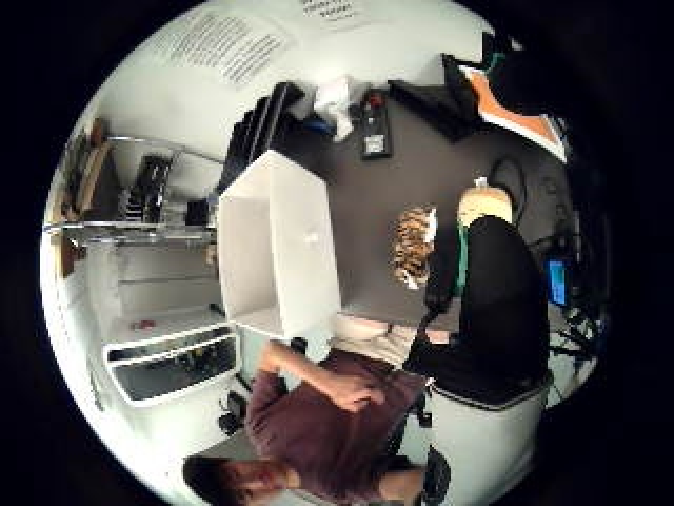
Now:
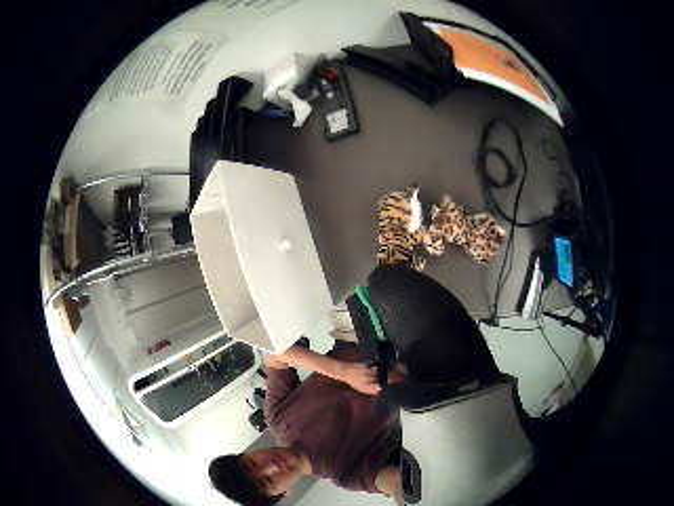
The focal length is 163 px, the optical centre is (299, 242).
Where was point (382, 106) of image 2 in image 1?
[412, 137]
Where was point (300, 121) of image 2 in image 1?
[340, 137]
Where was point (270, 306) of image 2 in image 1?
[289, 289]
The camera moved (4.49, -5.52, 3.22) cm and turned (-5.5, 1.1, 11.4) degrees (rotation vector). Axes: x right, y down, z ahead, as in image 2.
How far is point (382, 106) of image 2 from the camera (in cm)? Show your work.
In image 1: (412, 137)
Lens distortion: too large to triangulate
Depth ≈ 25.9 cm
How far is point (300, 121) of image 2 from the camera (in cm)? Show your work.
In image 1: (340, 137)
Lens distortion: too large to triangulate
Depth ≈ 36.6 cm
